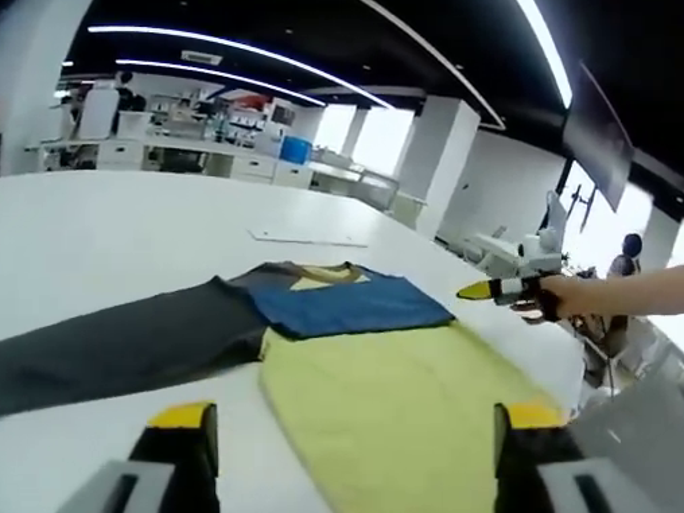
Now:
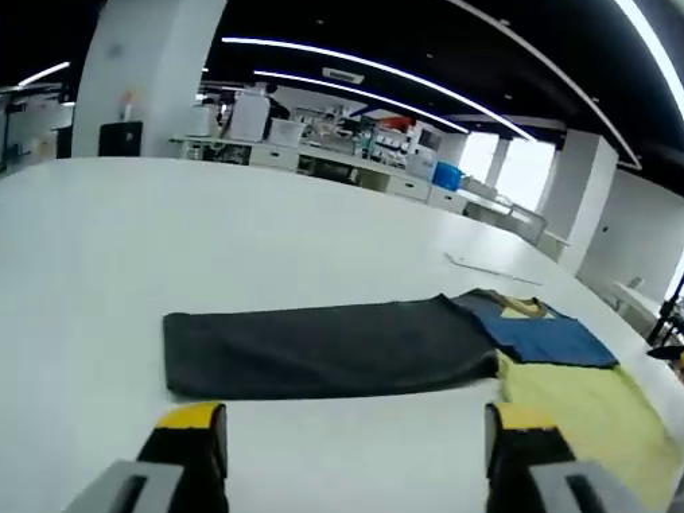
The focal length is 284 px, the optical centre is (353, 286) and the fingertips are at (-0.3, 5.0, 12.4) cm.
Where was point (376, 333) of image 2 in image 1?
[132, 331]
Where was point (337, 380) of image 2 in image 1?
[98, 382]
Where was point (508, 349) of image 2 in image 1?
[279, 326]
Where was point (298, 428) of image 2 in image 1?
[65, 431]
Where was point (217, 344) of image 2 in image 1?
[16, 363]
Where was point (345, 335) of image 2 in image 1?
[105, 339]
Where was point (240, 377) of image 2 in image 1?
[32, 390]
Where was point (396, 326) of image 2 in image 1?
[153, 321]
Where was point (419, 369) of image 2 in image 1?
[156, 365]
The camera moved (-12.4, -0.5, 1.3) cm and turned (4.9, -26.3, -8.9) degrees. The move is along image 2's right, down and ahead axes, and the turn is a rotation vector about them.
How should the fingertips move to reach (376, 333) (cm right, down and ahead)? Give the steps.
In image 1: (132, 331)
Lens distortion: too large to triangulate
Estimated depth ~ 26.9 cm
Right of the camera = (x - centre x) * depth / focal length = (376 - 353) * 26.9 / 284 = 2.2 cm
Down from the camera = (y - centre y) * depth / focal length = (333 - 286) * 26.9 / 284 = 4.5 cm
From the fingertips = (right, down, depth) - fingertips = (2.2, 4.5, 26.9) - (-0.3, 5.0, 12.4) = (2.5, -0.5, 14.5) cm
Between the fingers? no
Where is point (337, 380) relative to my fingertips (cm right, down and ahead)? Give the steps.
In image 1: (98, 382)
Lens distortion: too large to triangulate
Estimated depth ~ 20.4 cm
Right of the camera ~ -1.2 cm
Down from the camera ~ 7.0 cm
From the fingertips = (right, down, depth) - fingertips = (-1.2, 7.0, 20.4) - (-0.3, 5.0, 12.4) = (-0.9, 2.0, 8.0) cm
Between the fingers? no
